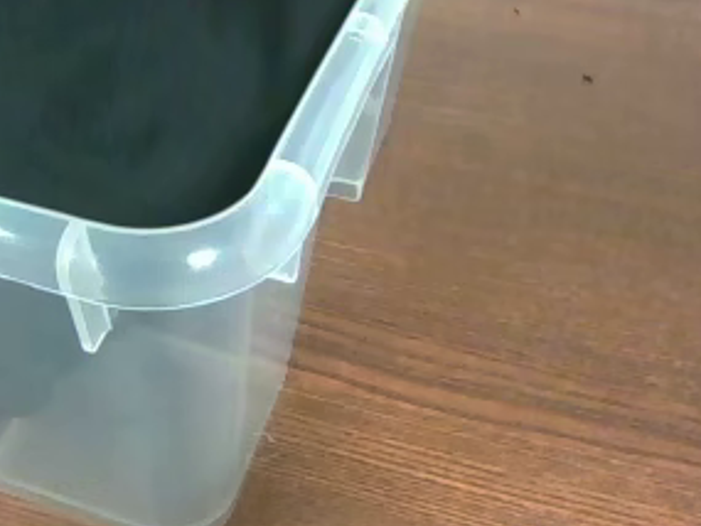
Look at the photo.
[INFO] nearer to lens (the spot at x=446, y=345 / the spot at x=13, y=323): the spot at x=13, y=323
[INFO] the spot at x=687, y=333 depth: 12.3 inches
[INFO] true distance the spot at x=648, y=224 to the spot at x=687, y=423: 4.1 inches
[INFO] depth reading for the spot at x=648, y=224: 14.0 inches
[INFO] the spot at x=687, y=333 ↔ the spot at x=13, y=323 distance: 9.8 inches
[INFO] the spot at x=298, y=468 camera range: 9.9 inches
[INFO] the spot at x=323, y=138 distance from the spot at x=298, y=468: 5.0 inches
